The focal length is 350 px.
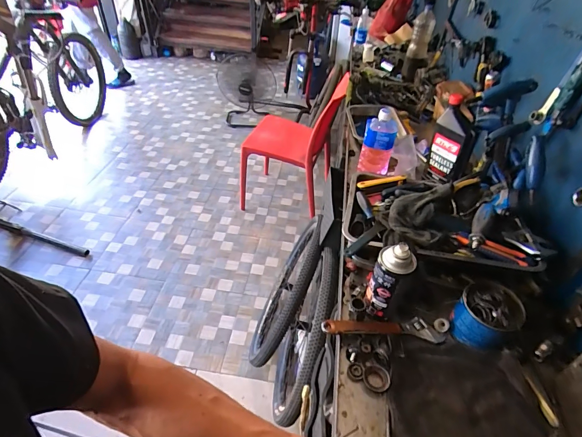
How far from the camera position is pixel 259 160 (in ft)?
8.425

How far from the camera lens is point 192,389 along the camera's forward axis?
0.383 m

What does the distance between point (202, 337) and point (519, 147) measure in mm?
1384

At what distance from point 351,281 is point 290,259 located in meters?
0.937

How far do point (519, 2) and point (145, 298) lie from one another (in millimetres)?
1847

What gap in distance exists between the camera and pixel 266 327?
61.96 inches

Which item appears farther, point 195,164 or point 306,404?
point 195,164

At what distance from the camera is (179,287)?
5.712ft

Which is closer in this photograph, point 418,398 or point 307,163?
point 418,398

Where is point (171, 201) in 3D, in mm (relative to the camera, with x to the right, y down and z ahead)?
(-758, -110, 2217)

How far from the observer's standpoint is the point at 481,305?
61.8 cm

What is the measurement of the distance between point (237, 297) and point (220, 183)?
97.7 cm

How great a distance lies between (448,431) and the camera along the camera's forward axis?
1.750 ft

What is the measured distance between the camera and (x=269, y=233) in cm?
205.8

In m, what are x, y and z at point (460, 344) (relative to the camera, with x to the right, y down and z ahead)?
(0.317, 0.235, 0.653)

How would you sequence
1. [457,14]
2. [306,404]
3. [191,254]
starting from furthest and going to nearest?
[191,254]
[457,14]
[306,404]

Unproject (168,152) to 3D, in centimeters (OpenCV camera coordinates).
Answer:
(-91.4, -49.8, 261.5)

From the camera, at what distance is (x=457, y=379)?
0.607 meters

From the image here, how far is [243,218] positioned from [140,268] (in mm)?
650

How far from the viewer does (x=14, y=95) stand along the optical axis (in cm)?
222.4

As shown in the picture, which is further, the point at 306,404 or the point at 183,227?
the point at 183,227

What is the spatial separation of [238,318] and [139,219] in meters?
0.929

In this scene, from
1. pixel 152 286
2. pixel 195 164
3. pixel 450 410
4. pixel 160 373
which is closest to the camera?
pixel 160 373
